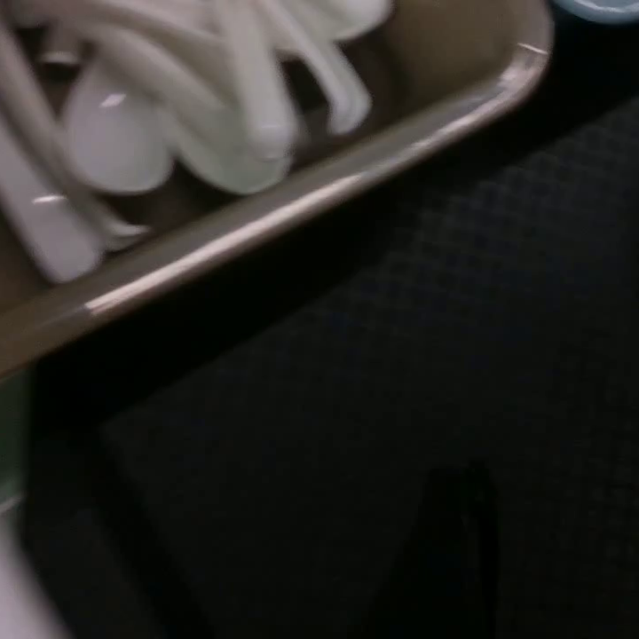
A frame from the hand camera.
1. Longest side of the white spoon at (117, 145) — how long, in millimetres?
55 millimetres
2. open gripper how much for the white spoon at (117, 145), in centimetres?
3.5 centimetres
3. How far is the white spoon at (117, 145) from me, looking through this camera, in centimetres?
31.3 centimetres
